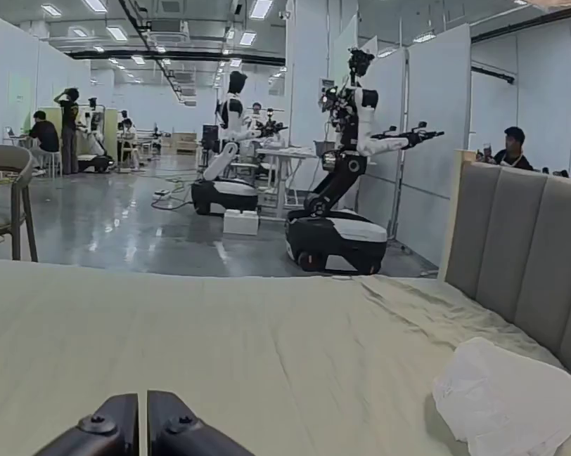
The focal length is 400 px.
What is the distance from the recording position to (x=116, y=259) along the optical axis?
2.541 meters

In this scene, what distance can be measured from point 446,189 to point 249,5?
19.821ft

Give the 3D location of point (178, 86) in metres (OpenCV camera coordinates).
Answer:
(-1.934, -2.753, 7.196)

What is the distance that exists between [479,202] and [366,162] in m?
1.784

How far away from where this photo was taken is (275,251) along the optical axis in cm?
314.4

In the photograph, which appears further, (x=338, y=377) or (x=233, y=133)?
(x=233, y=133)

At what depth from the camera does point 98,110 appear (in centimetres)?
643.0

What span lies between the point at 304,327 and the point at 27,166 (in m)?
1.471

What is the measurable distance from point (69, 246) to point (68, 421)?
2.676 meters

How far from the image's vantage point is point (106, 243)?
9.499ft

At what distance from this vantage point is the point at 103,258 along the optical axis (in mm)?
2543

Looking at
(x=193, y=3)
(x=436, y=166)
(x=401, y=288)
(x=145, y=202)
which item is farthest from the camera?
(x=193, y=3)

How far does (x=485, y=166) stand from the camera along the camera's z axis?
103.8cm

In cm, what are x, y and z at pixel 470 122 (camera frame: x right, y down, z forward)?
(131.8, -69.2, 260.7)

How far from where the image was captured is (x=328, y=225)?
8.831ft

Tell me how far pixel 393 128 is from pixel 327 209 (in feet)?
3.139

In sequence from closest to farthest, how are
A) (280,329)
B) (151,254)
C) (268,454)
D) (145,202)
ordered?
(268,454) → (280,329) → (151,254) → (145,202)

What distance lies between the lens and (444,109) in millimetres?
2859

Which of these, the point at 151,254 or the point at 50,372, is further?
the point at 151,254

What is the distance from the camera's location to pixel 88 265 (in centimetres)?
237.8

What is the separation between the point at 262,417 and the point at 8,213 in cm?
154.6

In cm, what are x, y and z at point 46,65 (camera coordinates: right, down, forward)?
(-448.8, -329.8, 642.0)

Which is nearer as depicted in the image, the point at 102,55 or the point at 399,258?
the point at 399,258
